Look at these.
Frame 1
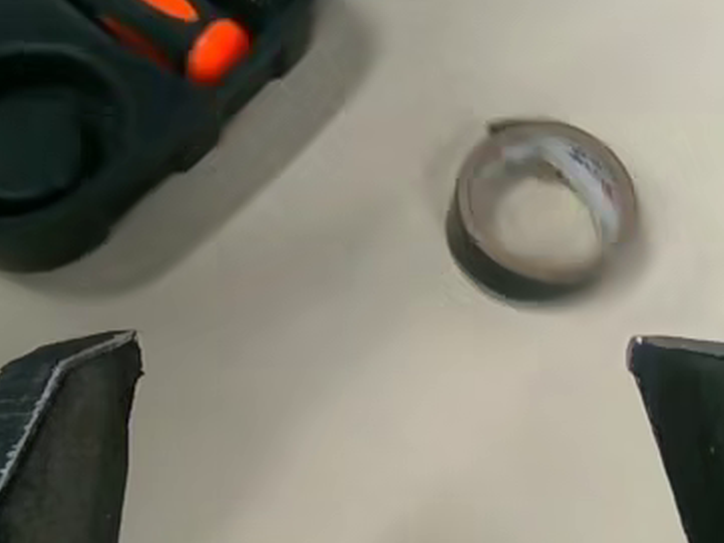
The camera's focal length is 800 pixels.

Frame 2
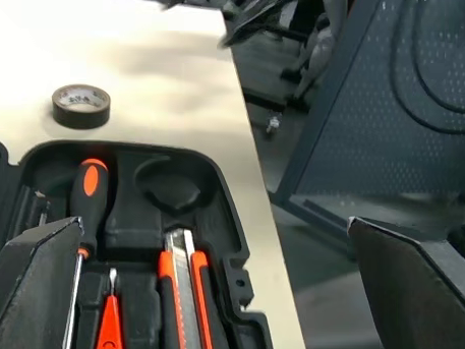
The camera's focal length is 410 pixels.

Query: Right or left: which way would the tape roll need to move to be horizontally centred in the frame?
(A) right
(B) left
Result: A
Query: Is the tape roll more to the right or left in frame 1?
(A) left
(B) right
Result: B
